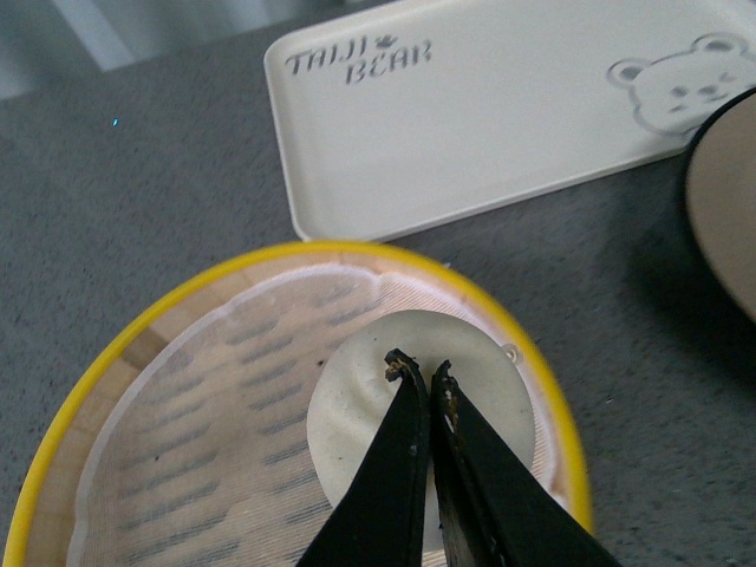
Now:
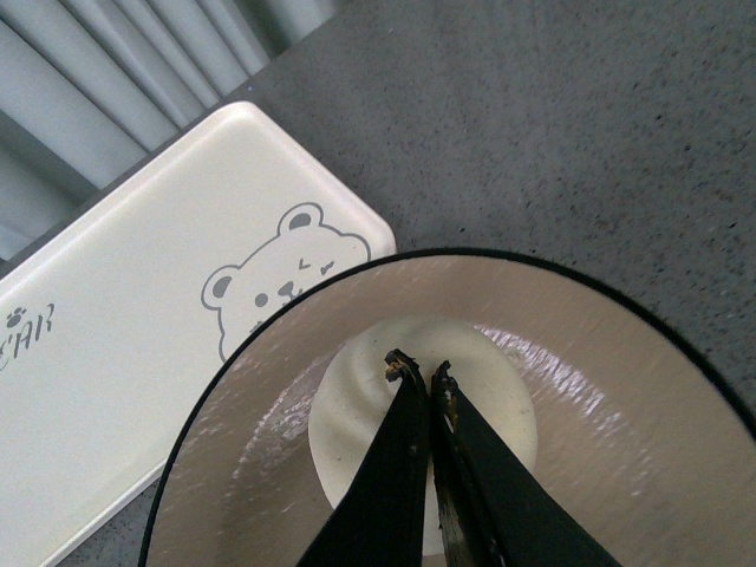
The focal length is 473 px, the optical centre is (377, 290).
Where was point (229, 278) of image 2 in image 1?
[639, 69]
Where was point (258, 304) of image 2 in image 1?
[674, 94]
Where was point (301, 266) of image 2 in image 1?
[724, 79]
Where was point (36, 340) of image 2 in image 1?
[413, 64]
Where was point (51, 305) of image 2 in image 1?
[428, 40]
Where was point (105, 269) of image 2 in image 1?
[486, 30]
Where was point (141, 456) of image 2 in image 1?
[557, 166]
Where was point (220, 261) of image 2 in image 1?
[625, 55]
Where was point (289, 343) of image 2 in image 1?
out of view
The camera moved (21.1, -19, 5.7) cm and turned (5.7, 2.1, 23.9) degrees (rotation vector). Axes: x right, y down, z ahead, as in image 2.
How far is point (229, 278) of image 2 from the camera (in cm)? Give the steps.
In image 1: (639, 69)
Lens distortion: small
Corrected for the turn = (639, 69) rotated by (-5.7, -2.1, -23.9) degrees = (511, 49)
Disparity in x = 511 - 229 = 282 px
Pixels from centre = 511 - 377 = 134 px
Depth = (focal length * move right - pixels from centre * move ahead) / disparity = (473 * 21.1 - 134 * 5.7) / 282 = (9980.3 - 763.8) / 282 = 9216.5 / 282 = 32.7 cm
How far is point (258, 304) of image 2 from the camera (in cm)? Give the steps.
In image 1: (674, 94)
Lens distortion: small
Corrected for the turn = (674, 94) rotated by (-5.7, -2.1, -23.9) degrees = (550, 57)
Disparity in x = 550 - 258 = 292 px
Pixels from centre = 550 - 377 = 173 px
Depth = (focal length * move right - pixels from centre * move ahead) / disparity = (473 * 21.1 - 173 * 5.7) / 292 = (9980.3 - 986.1) / 292 = 8994.2 / 292 = 30.8 cm
